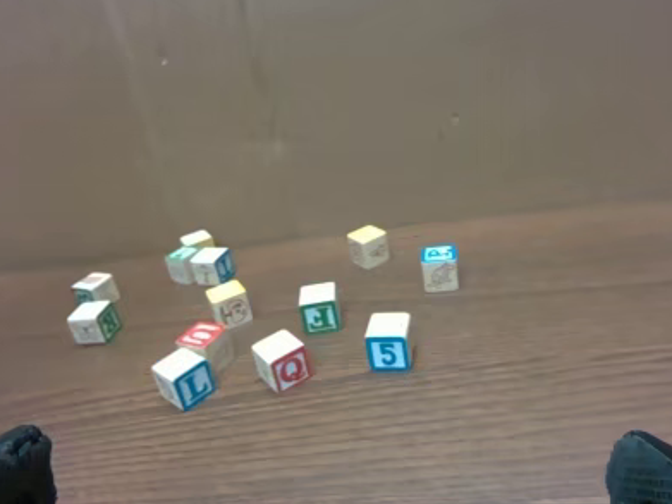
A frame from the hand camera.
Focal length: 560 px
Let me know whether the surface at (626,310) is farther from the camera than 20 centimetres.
yep
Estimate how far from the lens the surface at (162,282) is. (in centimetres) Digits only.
61.7
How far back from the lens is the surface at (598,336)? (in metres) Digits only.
0.392
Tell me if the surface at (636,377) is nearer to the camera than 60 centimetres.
yep
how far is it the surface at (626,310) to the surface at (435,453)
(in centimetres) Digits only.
19.6
